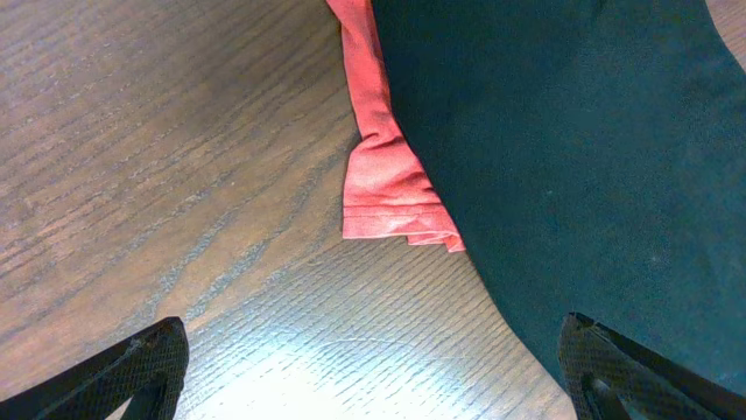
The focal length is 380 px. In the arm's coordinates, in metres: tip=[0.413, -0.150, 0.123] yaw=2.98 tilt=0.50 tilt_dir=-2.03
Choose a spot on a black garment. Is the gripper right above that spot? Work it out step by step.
Black garment: at (568, 99)
Where the gripper would land: (336, 277)
Error right in the picture ≈ 0.146 m
Error up in the picture ≈ 0.111 m
Picture right, in the arm's axes = (cos(yaw), sin(yaw)) = (cos(2.98), sin(2.98)) = (-0.987, 0.161)
Picture up, in the arm's axes = (-sin(yaw), cos(yaw)) = (-0.161, -0.987)
Move = error right × picture right + error up × picture up = 0.146 × (-0.987, 0.161) + 0.111 × (-0.161, -0.987) = (-0.162, -0.086) m
New position = tip + move = (0.413, -0.150) + (-0.162, -0.086) = (0.251, -0.236) m
Distance to move = √((-0.162)² + (-0.086)²) = 0.183 m
Lined up (within 0.02 m)? 0.183 ≥ 0.02, so no
